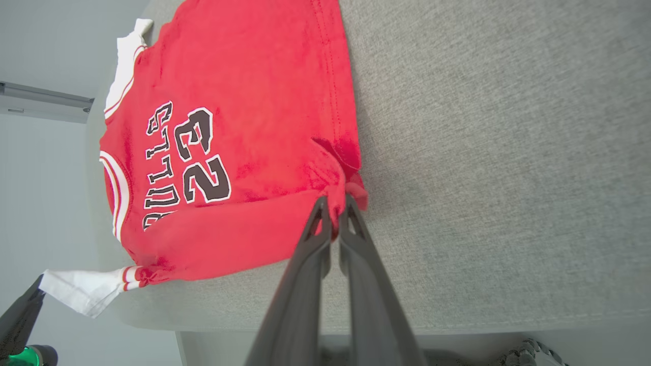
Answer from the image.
how much deeper in the frame is the spot at column 370, row 33 than the spot at column 580, row 214
A: 7.9cm
B: 16.1cm
C: 3.9cm
D: 1.9cm
Answer:
C
Compared to the spot at column 297, row 84, how much farther from the lens is the spot at column 240, row 303?
A: 12.9cm
B: 8.1cm
Answer:
B
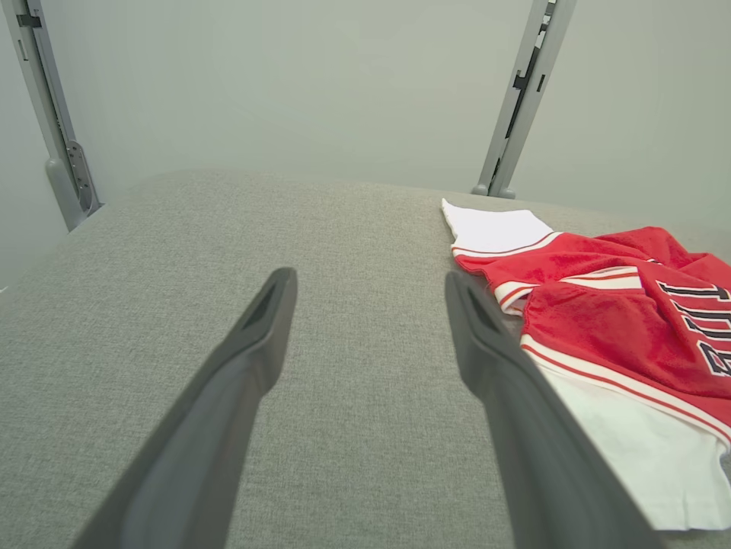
how much deeper in the frame is the spot at column 84, row 95 than the spot at column 484, row 524
A: 35.6cm
B: 56.1cm
Answer:
B
Compared to the spot at column 368, row 251, how much farther from the lens is the spot at column 289, row 117?
A: 44.0cm
B: 29.6cm
Answer:
A
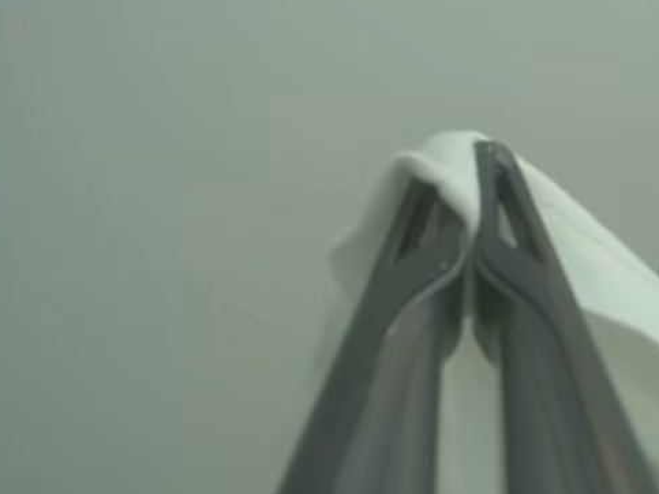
how much deeper in the frame is the spot at column 49, row 336 than the spot at column 394, row 12
A: 5.8cm
B: 17.9cm
C: 12.3cm
D: 8.5cm
Answer:
D
